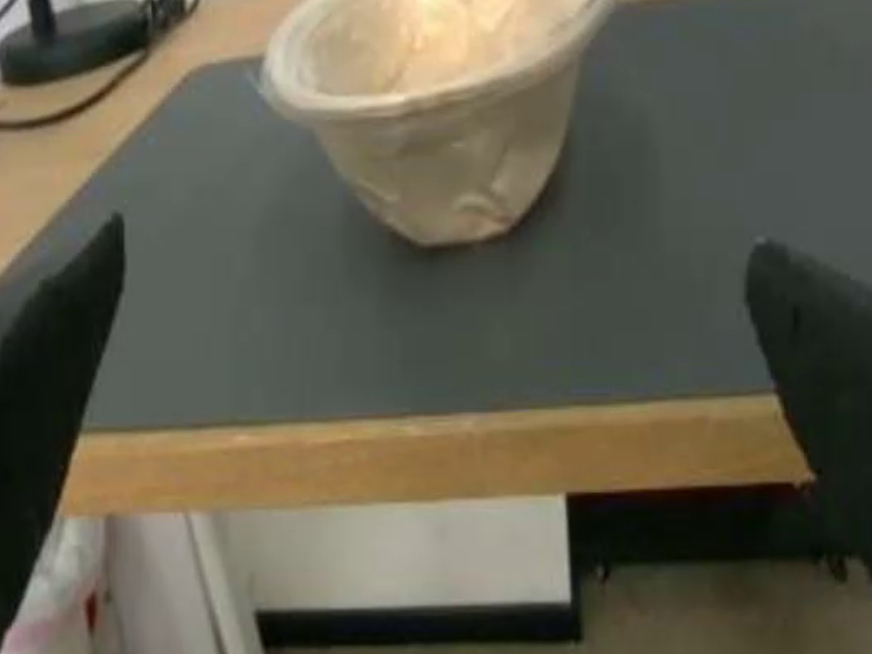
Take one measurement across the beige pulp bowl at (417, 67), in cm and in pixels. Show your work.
Physical size ≈ 13.5 cm
Opposite edges: (284, 20), (568, 120)
Size in the image = √((568 - 284)² + (120 - 20)²) = 301 px
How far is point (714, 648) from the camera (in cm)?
114.6
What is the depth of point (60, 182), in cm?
50.7
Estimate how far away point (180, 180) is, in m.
0.475
